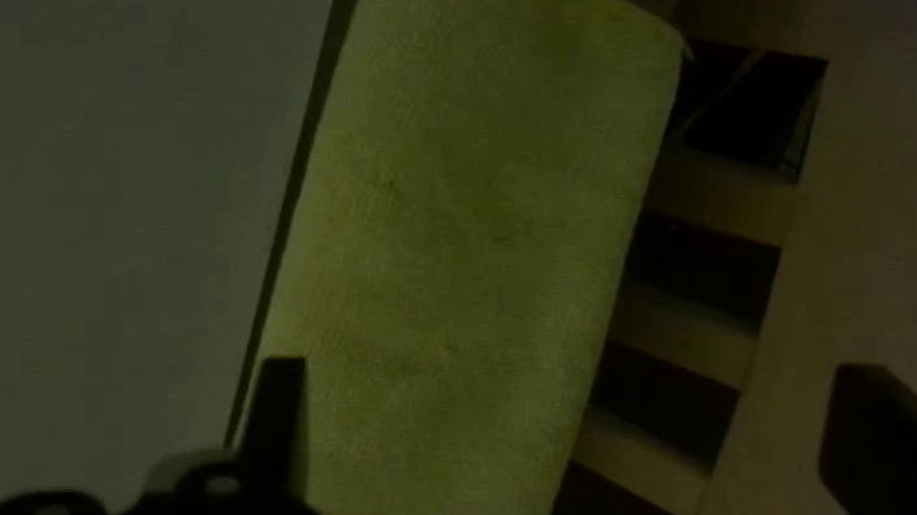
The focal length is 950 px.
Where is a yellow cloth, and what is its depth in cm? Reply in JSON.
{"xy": [507, 72], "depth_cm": 23.5}
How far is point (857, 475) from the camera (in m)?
0.15
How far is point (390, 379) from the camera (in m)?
0.25
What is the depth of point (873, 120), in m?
0.30
